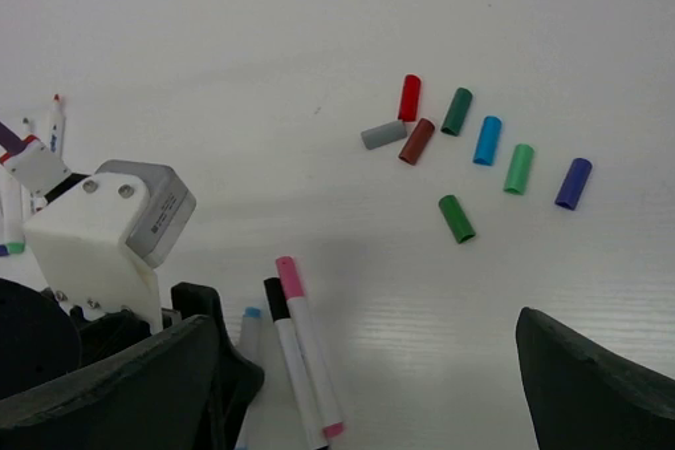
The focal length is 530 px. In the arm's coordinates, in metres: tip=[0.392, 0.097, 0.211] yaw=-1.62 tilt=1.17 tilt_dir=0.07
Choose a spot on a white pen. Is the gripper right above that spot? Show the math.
White pen: at (299, 380)
Where the gripper would land: (459, 368)
Offset right in the picture ≈ -0.103 m
Offset up in the picture ≈ -0.005 m
Picture right, in the arm's axes = (cos(yaw), sin(yaw)) = (cos(-1.62), sin(-1.62)) = (-0.049, -0.999)
Picture up, in the arm's axes = (-sin(yaw), cos(yaw)) = (0.999, -0.049)
Move = offset right × picture right + offset up × picture up = -0.103 × (-0.049, -0.999) + (-0.005) × (0.999, -0.049) = (0.000, 0.103) m
Target = tip + move = (0.392, 0.097) + (0.000, 0.103) = (0.392, 0.200) m
Length of the move = √(0.000² + 0.103²) = 0.103 m
Lined up (within 0.02 m)? 0.103 ≥ 0.02, so no
